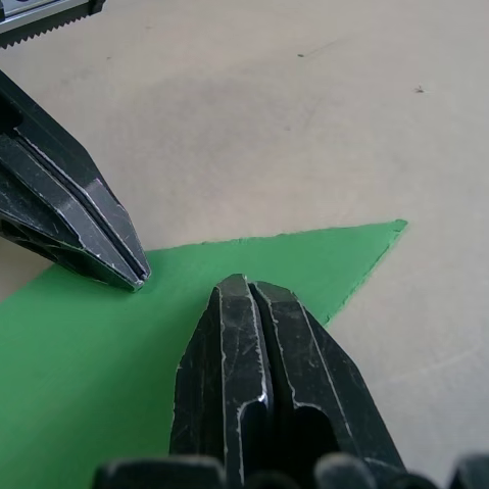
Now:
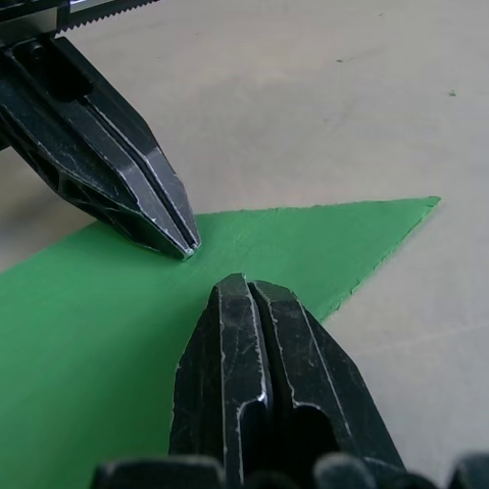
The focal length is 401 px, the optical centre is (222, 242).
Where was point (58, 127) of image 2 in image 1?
moved
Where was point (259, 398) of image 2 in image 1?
on the gripper
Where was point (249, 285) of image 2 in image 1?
on the gripper
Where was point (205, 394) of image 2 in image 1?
on the gripper
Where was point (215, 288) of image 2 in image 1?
on the gripper
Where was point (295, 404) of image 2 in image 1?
on the gripper
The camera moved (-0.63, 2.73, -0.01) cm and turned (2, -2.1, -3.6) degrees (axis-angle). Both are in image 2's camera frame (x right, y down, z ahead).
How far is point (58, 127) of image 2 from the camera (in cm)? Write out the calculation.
Match in image 1: it moved, so can't triangulate
Depth by eye ≈ 10.4 cm
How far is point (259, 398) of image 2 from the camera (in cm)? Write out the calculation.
Match in image 1: it moves with the camera, so can't triangulate
Depth by eye ≈ 5.8 cm
